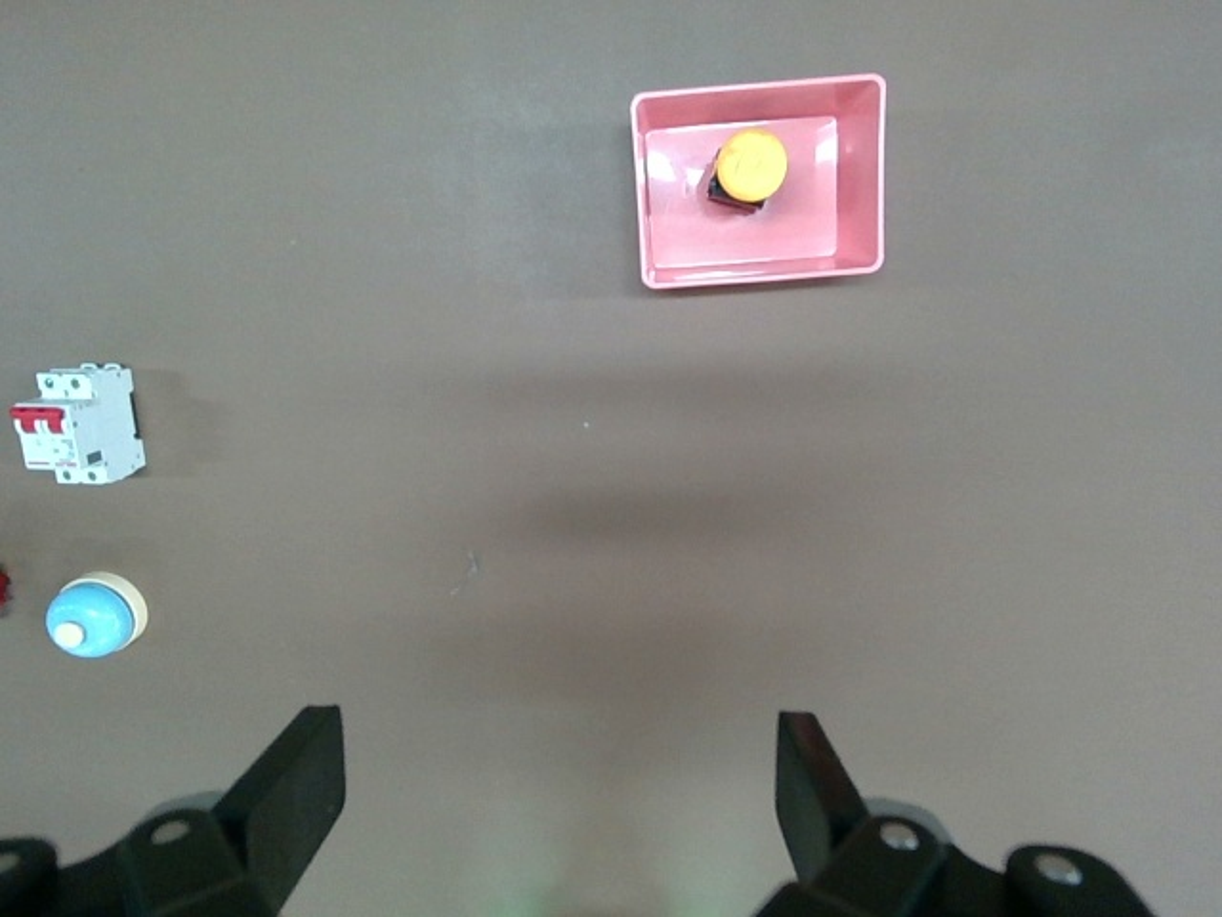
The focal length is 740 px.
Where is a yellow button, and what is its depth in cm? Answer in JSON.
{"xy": [753, 161], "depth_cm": 41.0}
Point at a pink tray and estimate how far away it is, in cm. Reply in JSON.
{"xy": [816, 228], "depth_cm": 49.7}
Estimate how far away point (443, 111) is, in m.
0.486
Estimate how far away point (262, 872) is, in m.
0.116
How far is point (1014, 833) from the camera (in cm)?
62.7
